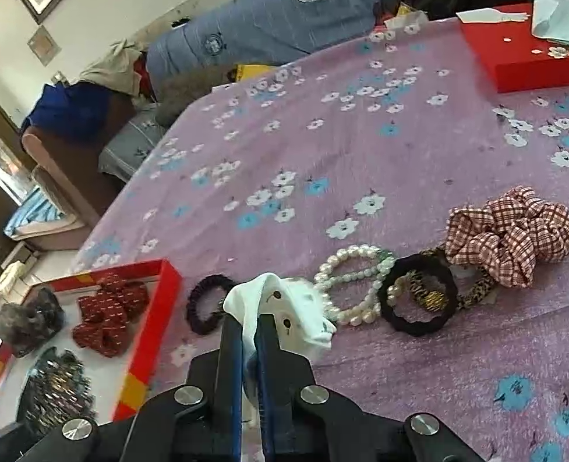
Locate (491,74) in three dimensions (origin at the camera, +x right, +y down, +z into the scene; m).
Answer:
(0.256, -0.185, 0.351)

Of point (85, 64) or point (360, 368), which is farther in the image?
point (85, 64)

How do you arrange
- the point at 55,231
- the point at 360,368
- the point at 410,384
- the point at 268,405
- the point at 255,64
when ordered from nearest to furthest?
the point at 268,405, the point at 410,384, the point at 360,368, the point at 255,64, the point at 55,231

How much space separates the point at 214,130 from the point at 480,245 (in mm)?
493

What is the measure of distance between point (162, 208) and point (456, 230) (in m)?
0.383

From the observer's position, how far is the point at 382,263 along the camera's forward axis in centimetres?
25.9

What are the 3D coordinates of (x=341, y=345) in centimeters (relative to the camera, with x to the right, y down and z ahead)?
(4.0, 7.7, 23.2)

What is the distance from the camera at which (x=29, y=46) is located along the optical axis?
2160 millimetres

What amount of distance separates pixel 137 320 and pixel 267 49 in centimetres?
155.2

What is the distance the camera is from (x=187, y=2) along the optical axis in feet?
5.689

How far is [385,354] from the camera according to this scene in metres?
0.212

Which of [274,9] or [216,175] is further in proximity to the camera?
[274,9]

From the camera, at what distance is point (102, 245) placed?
0.470 metres

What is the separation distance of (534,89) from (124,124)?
79.97 inches

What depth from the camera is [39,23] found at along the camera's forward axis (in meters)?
1.966

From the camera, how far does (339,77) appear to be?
532 millimetres

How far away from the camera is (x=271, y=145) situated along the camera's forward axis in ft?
1.520

